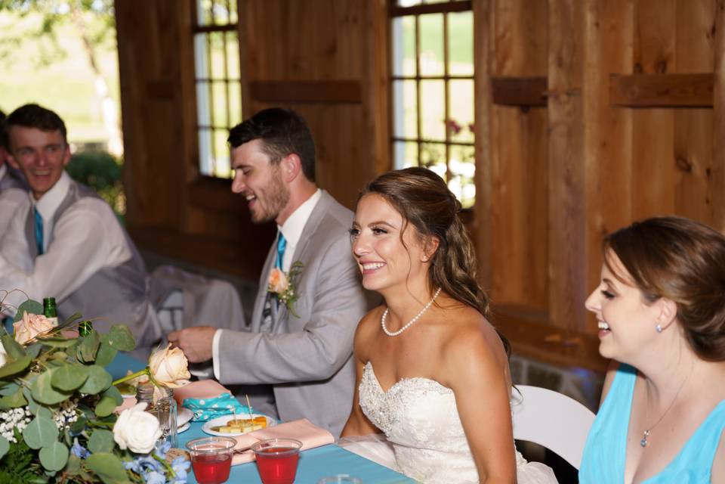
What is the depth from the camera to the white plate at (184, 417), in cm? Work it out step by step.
Opposite edges: (182, 407), (182, 427)
Physical size across the line of sight ≈ 5.2 cm
Size in the image = 427 − 407 = 20 px
Focal length ≈ 960 px
Distance from the camera = focal length × physical size ÷ size in the image = 960 × 5.2 ÷ 20 = 249.6 cm
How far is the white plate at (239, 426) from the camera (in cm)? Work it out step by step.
Opposite edges: (202, 430), (276, 421)
Physical size across the line of sight ≈ 18.9 cm
Size in the image = √((276 − 202)² + (430 − 421)²) = 75 px
Distance from the camera = focal length × physical size ÷ size in the image = 960 × 18.9 ÷ 75 = 241.9 cm
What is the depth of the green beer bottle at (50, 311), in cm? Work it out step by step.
Opposite edges: (50, 297), (53, 326)
Physical size across the line of sight ≈ 8.2 cm
Size in the image = √((53 − 50)² + (326 − 297)²) = 29 px
Distance from the camera = focal length × physical size ÷ size in the image = 960 × 8.2 ÷ 29 = 271.4 cm
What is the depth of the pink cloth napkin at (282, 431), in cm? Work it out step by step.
Opposite edges: (232, 458), (333, 436)
Physical size across the line of sight ≈ 24.9 cm
Size in the image = √((333 − 232)² + (458 − 436)²) = 103 px
Distance from the camera = focal length × physical size ÷ size in the image = 960 × 24.9 ÷ 103 = 232.1 cm
